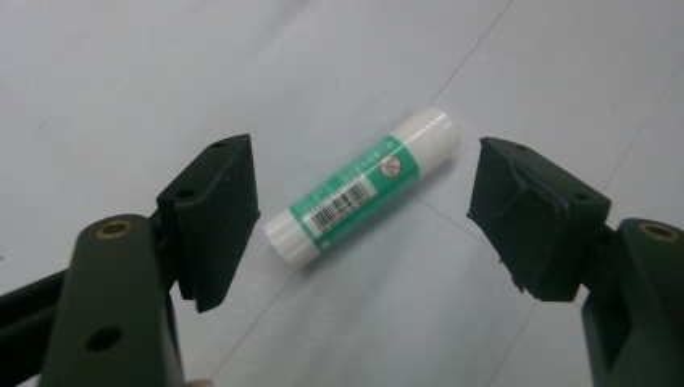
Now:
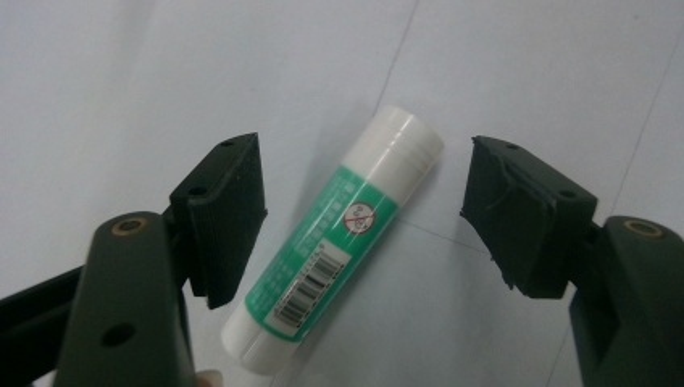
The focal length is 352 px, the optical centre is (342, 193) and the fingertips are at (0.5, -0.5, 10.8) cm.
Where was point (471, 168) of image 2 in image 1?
[479, 169]
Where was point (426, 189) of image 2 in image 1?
[439, 178]
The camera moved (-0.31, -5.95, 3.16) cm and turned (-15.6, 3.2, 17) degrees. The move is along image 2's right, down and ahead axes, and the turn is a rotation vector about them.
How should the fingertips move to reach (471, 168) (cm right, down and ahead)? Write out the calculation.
In image 1: (479, 169)
Lens distortion: small
With the camera's turn undone = (479, 169) rotated by (15.6, -3.2, -17) degrees = (438, 32)
Parallax in y = 32 - 168 = -136 px
Pixels from centre = 32 - 193 = -161 px
Depth = (focal length × move down - pixels from centre × move ahead) / parallax = (352 × (-5.95) - (-161) × 3.16) / (-136) = (-2094.4 - (-508.76)) / (-136) = -1585.64 / (-136) = 11.7 cm
Right of the camera = (x - centre x) × depth / focal length = (471 - 342) × 11.7 / 352 = 4.3 cm
Down from the camera = (y - centre y) × depth / focal length = (168 - 193) × 11.7 / 352 = -0.8 cm
Offset = (right, down, depth) - fingertips = (4.3, -0.8, 11.7) - (0.5, -0.5, 10.8) = (3.8, -0.3, 0.9) cm
Between the fingers? maybe
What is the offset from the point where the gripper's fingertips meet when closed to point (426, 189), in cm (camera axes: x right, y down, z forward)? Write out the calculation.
In image 1: (439, 178)
Lens distortion: small
With the camera's turn undone = (439, 178) rotated by (15.6, -3.2, -17) degrees = (400, 54)
Parallax in y = 54 - 189 = -135 px
Pixels from centre = 54 - 193 = -139 px
Depth = (focal length × move down - pixels from centre × move ahead) / parallax = (352 × (-5.95) - (-139) × 3.16) / (-135) = (-2094.4 - (-439.24)) / (-135) = -1655.16 / (-135) = 12.3 cm
Right of the camera = (x - centre x) × depth / focal length = (426 - 342) × 12.3 / 352 = 2.9 cm
Down from the camera = (y - centre y) × depth / focal length = (189 - 193) × 12.3 / 352 = -0.1 cm
Offset = (right, down, depth) - fingertips = (2.9, -0.1, 12.3) - (0.5, -0.5, 10.8) = (2.4, 0.4, 1.5) cm
Between the fingers? maybe
